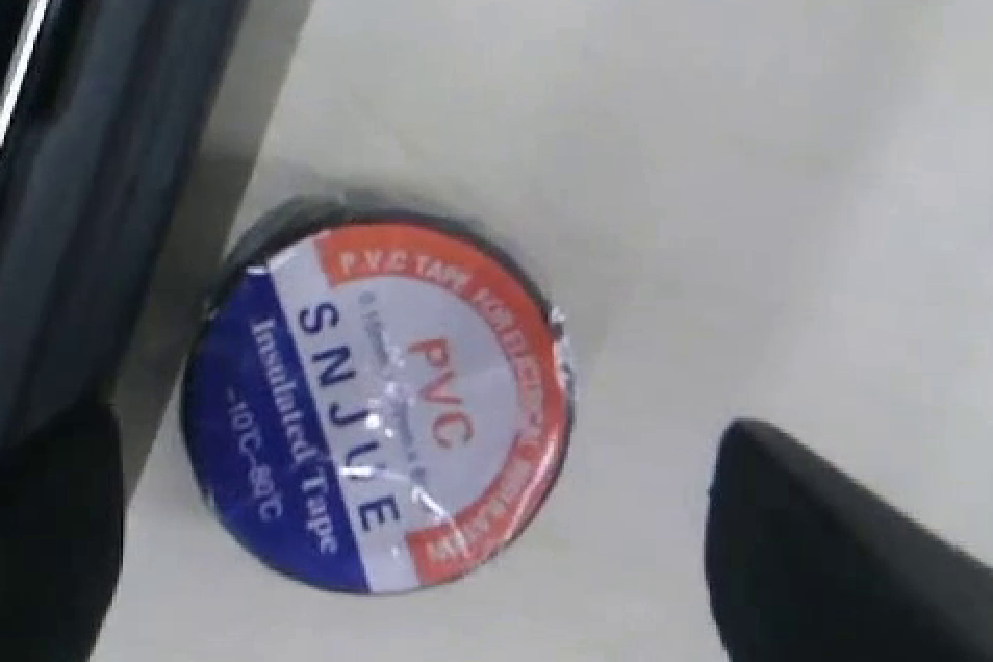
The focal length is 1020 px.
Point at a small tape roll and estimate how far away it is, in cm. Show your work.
Pixel: (377, 396)
Opposite edges: (194, 351), (565, 453)
Apparent size = √((565 - 194)² + (453 - 351)²) = 385 px
Actual size ≈ 5.0 cm
Distance = focal length × actual size / apparent size = 1020 × 5.0 / 385 = 13.2 cm
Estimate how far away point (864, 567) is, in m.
0.09
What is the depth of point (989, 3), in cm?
14.6
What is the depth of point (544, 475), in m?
0.14
